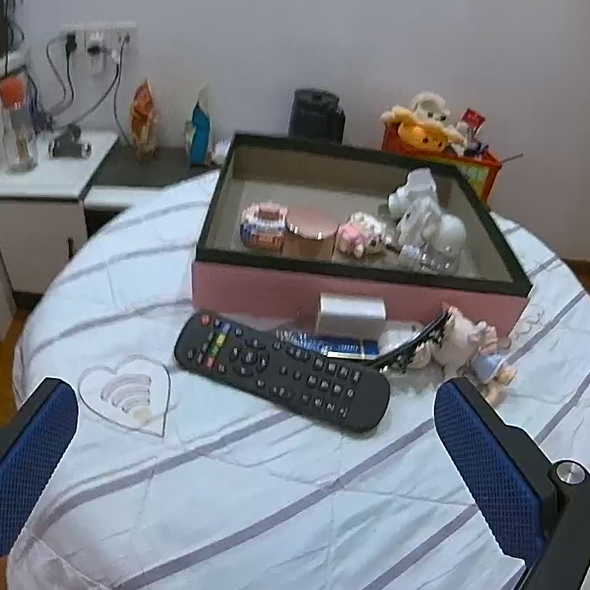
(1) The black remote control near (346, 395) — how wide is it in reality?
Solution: The black remote control near (346, 395): about 1.6 inches.
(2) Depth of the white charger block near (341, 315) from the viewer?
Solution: That's 12.1 inches.
